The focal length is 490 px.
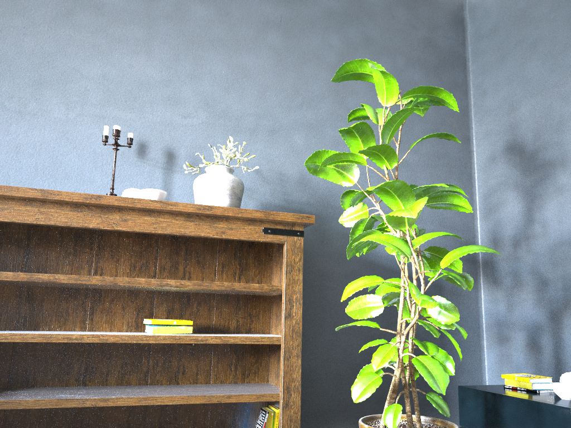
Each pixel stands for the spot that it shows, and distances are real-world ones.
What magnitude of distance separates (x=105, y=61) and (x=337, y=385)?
6.97 ft

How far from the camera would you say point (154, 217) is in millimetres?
2105

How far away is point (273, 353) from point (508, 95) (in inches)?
82.5

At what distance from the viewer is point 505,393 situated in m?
2.23

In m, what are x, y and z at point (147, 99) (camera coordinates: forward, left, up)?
(2.62, 0.73, 0.65)

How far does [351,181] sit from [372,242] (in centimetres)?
31

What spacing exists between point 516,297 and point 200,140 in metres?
1.99

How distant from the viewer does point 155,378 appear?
2350 mm

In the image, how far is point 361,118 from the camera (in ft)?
8.03

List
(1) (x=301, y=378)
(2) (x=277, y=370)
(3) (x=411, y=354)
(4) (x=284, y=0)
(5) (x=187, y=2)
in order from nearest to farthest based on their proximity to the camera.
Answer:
(3) (x=411, y=354) → (2) (x=277, y=370) → (1) (x=301, y=378) → (5) (x=187, y=2) → (4) (x=284, y=0)

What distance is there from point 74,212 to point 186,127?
2.85 feet

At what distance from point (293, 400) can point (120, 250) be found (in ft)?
3.54

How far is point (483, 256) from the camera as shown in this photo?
3117mm

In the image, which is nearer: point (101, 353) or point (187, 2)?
point (101, 353)

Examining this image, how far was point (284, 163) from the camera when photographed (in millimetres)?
2816

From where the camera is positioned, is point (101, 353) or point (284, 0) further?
point (284, 0)

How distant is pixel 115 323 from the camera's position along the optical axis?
2.33 meters

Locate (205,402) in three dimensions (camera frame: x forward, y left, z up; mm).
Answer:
(2071, 335, -755)

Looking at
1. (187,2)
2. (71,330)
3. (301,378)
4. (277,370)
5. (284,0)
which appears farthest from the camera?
(284,0)

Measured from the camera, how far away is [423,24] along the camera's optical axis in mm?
3338

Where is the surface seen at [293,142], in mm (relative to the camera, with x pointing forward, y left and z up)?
(2858, -44, 457)

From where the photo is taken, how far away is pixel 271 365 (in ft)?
8.20

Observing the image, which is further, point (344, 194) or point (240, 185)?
point (344, 194)
